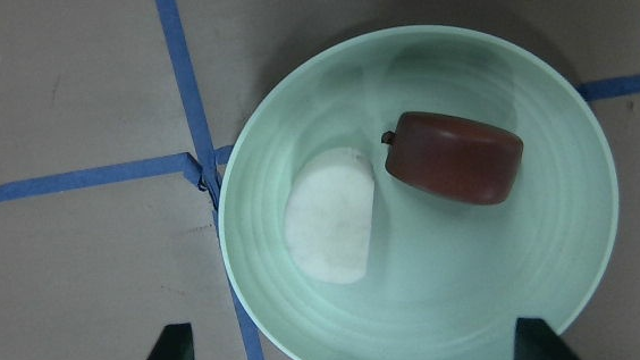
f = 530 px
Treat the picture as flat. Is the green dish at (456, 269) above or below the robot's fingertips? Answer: Above.
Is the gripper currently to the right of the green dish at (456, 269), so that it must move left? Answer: no
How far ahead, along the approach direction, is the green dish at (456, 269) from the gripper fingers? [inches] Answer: Approximately 5.3 inches.
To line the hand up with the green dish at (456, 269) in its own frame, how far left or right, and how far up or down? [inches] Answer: 2.7 inches to the right; 1.0 inches down.
